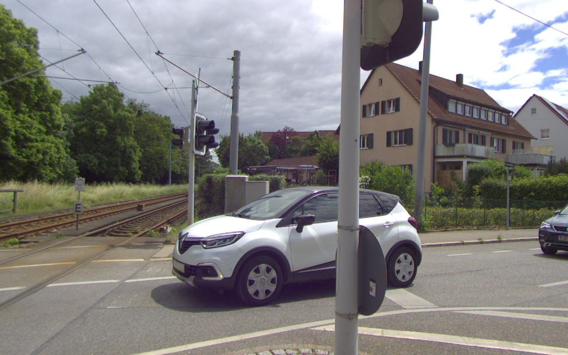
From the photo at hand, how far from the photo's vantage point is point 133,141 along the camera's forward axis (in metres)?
70.2

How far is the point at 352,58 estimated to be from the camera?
2.77 metres

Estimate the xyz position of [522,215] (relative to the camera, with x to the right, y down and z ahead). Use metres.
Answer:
(11.83, 1.83, 20.12)

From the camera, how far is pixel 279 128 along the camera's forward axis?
6337 centimetres

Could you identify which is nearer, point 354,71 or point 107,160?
point 354,71

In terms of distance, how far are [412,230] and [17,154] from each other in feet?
111

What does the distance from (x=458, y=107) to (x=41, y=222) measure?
121 feet

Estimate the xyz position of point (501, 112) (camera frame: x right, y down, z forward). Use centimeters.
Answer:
(2195, -629, 4096)

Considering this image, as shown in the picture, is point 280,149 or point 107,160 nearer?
point 280,149

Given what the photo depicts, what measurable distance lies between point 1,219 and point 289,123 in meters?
52.6

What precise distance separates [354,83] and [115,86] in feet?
249

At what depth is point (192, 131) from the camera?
998cm

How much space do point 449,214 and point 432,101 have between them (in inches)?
759

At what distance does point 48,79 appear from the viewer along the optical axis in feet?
115

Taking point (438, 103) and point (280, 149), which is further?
point (280, 149)

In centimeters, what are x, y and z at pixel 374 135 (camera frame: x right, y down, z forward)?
(811, -363, 3620)

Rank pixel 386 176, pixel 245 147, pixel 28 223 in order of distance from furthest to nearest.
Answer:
pixel 245 147
pixel 386 176
pixel 28 223

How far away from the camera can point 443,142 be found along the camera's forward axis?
31.2 m

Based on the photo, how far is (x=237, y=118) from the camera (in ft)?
59.0

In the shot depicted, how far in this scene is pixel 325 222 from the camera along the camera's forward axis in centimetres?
576

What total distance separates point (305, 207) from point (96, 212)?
14360 mm

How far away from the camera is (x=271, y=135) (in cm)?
6237

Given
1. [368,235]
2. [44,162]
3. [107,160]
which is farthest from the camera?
[107,160]
